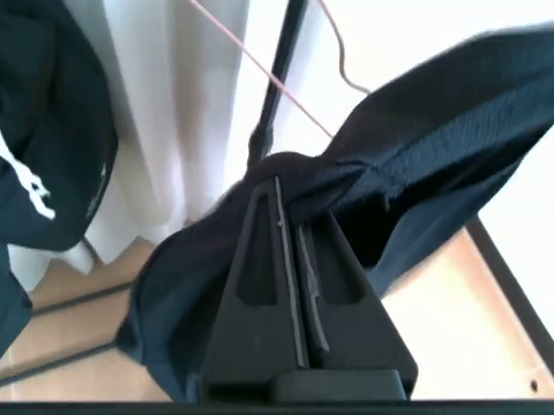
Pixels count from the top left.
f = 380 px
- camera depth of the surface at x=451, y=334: 1336 millimeters
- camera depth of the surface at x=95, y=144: 587 millimeters
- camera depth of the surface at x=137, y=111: 636 millimeters
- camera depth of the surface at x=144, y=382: 1075 millimeters
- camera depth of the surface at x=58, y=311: 1112 millimeters
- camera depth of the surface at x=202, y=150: 879 millimeters
